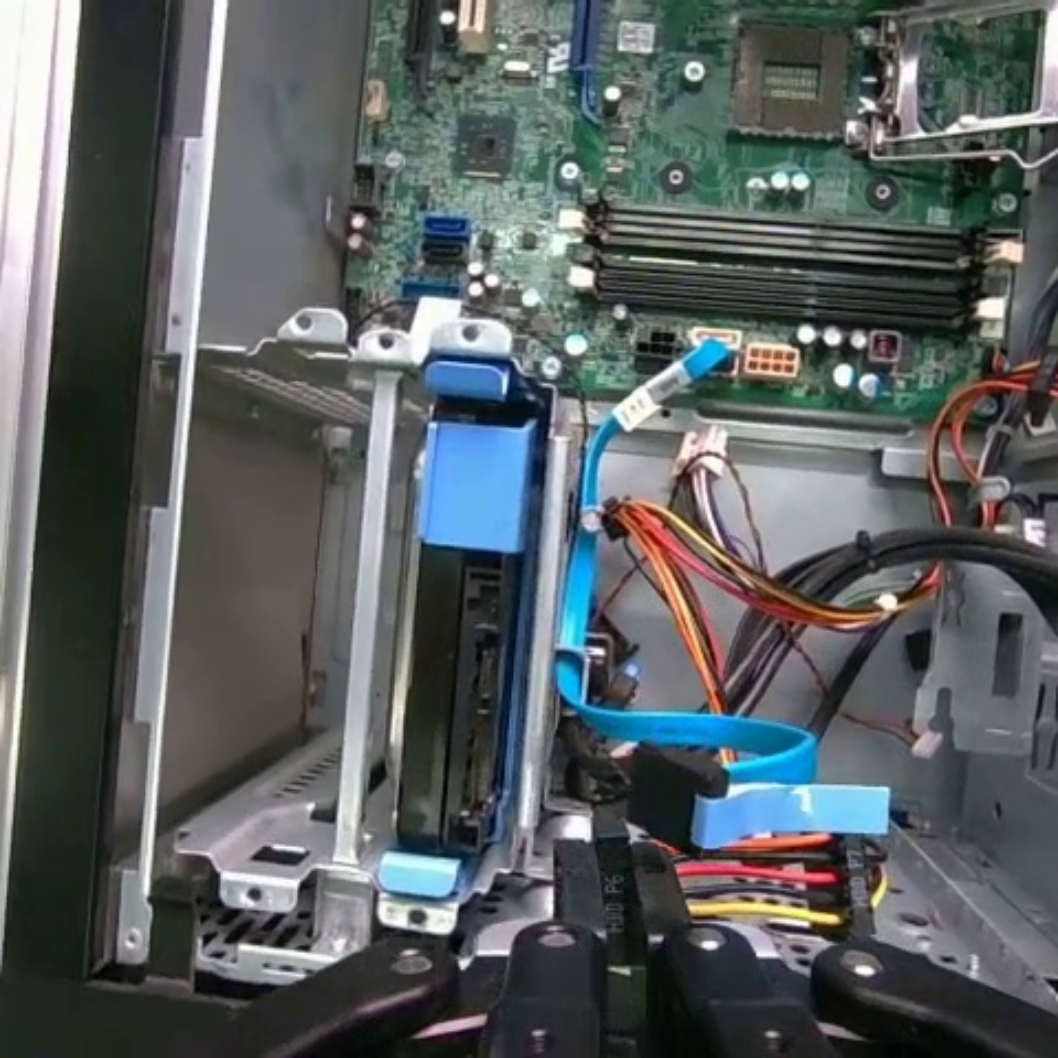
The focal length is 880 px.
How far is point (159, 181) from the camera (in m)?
0.176
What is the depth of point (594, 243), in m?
0.318
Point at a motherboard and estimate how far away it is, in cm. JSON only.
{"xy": [633, 177], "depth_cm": 32.6}
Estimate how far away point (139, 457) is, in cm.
17.8
